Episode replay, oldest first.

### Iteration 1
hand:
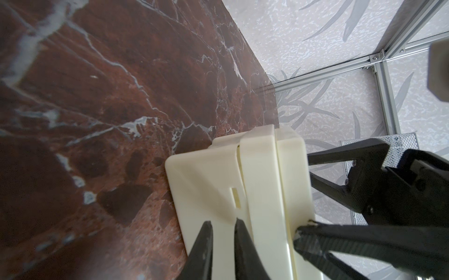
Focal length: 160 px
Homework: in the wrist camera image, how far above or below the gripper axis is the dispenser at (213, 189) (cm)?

up 1.1


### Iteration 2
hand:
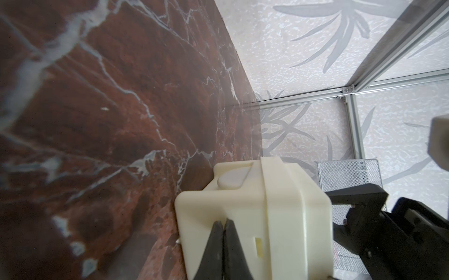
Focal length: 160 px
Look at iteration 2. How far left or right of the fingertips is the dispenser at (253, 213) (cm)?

right 1.8

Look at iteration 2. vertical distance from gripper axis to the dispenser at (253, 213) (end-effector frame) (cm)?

up 0.9

